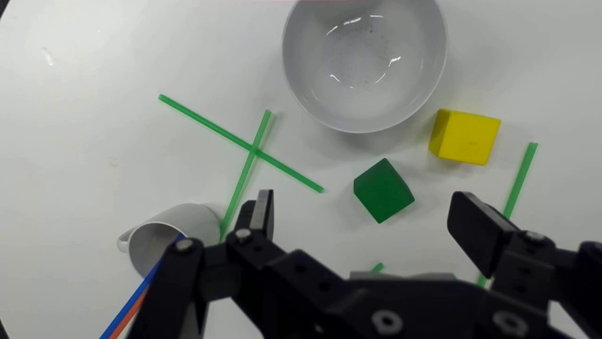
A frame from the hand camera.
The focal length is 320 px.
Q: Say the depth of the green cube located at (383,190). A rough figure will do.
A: 14 in
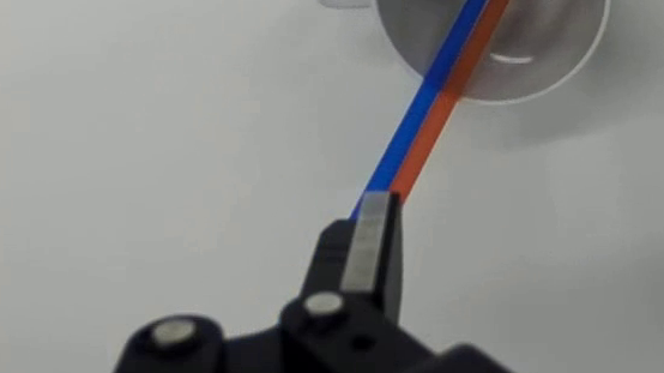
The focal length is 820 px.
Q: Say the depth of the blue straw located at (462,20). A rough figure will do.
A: 13 in
